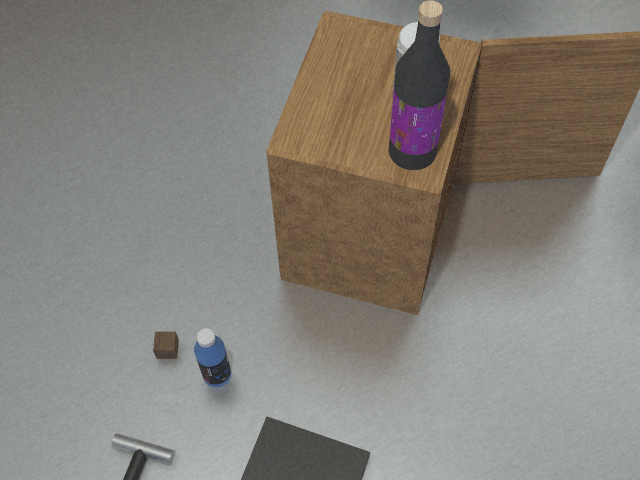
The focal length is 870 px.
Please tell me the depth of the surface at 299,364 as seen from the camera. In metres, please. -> 1.63
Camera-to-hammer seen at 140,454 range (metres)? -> 1.52
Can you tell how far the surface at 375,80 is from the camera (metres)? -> 1.44
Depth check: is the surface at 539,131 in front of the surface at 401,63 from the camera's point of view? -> no
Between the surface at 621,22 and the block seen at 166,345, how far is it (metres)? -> 1.32
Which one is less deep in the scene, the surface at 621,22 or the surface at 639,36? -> surface at 639,36
